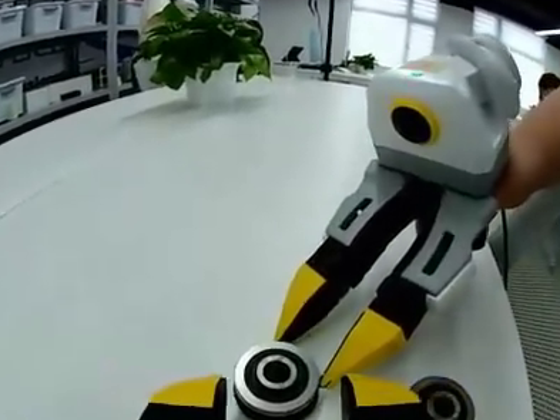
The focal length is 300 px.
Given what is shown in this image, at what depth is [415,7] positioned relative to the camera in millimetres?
4181

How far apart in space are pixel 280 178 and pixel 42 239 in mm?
286

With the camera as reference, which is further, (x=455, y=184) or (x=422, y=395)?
(x=455, y=184)

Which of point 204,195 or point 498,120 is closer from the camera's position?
point 498,120

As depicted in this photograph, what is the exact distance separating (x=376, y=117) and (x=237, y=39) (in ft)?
2.174

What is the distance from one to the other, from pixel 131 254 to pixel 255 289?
11.3 cm

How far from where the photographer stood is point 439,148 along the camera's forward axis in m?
0.134

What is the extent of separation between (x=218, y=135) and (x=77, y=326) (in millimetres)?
429

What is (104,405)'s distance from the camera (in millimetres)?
118

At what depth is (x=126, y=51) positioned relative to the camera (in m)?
2.459

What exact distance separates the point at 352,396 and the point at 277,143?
45.2 cm

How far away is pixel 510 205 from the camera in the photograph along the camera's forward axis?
0.560 feet

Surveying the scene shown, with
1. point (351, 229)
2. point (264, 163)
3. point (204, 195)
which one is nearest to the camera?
point (351, 229)

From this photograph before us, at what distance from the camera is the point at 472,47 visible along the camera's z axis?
113mm

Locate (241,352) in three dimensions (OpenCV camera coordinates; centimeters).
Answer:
(-2.3, 8.1, 16.0)

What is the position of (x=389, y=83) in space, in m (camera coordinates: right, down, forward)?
(0.052, -0.063, 0.132)

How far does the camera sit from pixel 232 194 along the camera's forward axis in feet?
1.079

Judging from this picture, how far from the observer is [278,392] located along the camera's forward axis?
121mm

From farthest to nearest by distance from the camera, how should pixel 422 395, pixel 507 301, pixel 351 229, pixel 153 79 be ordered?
pixel 153 79
pixel 507 301
pixel 351 229
pixel 422 395

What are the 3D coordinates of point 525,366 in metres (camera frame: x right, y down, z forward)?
(0.174, 0.107, 0.139)

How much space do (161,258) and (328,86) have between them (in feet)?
4.569

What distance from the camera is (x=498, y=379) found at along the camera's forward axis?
0.134 meters

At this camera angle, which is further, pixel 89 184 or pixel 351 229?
pixel 89 184
